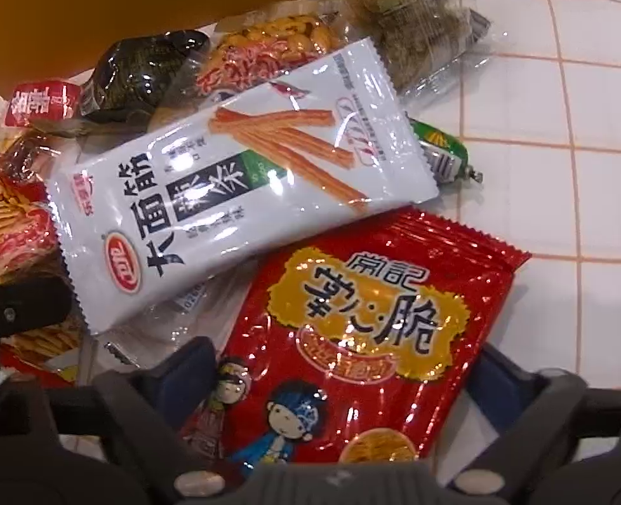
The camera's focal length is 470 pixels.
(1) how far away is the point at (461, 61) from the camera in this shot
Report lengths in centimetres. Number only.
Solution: 19.7
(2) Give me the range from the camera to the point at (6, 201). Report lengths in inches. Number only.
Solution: 7.0
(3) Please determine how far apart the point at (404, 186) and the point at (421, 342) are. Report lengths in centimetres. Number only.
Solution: 5.3
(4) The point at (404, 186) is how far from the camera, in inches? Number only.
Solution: 6.2
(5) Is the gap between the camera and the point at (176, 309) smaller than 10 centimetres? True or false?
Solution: false
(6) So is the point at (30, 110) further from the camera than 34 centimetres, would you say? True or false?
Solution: false
